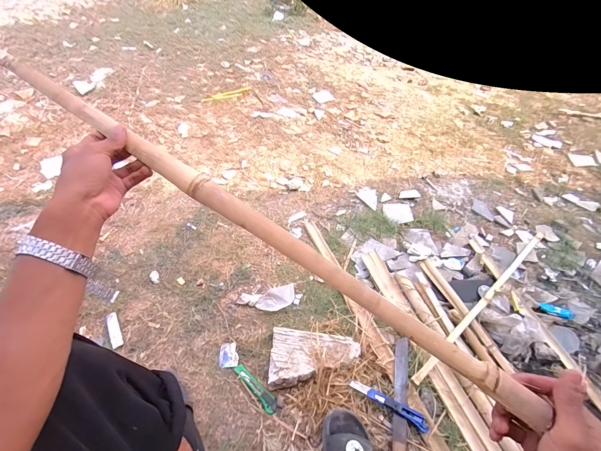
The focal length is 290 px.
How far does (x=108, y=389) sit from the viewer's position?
31.7 centimetres

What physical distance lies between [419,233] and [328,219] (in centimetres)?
33.8

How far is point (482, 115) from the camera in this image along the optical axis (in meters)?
1.705

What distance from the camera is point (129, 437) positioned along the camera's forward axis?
31.9 centimetres

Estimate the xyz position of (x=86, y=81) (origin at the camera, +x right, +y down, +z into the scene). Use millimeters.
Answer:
(-1201, -802, 1613)

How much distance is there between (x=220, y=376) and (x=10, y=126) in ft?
5.421

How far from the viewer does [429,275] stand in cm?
94.3

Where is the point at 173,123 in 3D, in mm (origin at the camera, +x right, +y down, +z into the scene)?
(-660, -531, 1506)

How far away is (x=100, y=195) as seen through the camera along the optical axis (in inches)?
12.27

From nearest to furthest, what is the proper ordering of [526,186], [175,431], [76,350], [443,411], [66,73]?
1. [76,350]
2. [175,431]
3. [443,411]
4. [526,186]
5. [66,73]

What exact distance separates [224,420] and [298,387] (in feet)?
0.614

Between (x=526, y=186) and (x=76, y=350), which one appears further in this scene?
(x=526, y=186)

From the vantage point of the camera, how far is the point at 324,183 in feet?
4.141

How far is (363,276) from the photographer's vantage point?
948 millimetres

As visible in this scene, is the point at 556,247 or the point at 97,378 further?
the point at 556,247

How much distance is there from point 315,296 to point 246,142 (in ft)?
2.925

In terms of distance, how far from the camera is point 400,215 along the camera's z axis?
3.641 ft

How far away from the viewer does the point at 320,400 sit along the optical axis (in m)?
0.679

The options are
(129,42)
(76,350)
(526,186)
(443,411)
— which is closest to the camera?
(76,350)

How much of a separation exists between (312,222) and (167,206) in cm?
57.1

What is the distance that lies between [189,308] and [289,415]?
40.9 cm

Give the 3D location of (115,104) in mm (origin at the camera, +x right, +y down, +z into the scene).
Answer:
(-991, -646, 1546)

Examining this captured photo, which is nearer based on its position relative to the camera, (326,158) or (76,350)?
(76,350)
